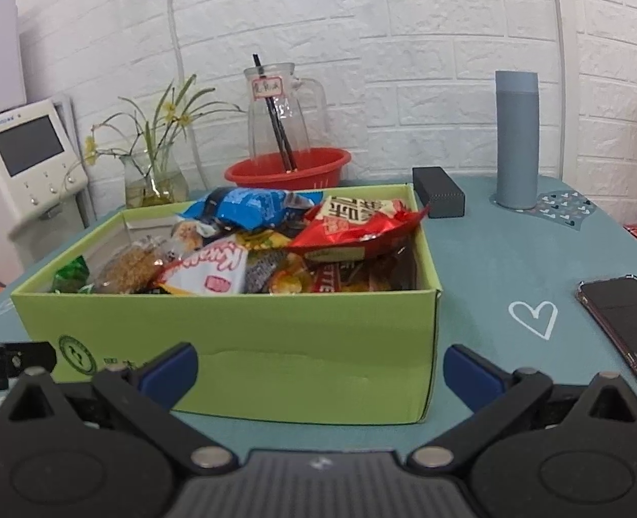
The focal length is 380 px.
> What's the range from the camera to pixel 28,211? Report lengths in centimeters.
Close to 54.5 centimeters.
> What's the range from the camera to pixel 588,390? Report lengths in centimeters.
Close to 6.8 centimeters.
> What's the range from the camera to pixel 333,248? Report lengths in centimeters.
Close to 21.3 centimeters.
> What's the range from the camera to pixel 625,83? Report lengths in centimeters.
Close to 45.8 centimeters.
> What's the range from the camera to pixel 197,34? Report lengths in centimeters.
Close to 56.2 centimeters.
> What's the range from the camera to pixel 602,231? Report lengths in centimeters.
Close to 36.2 centimeters.
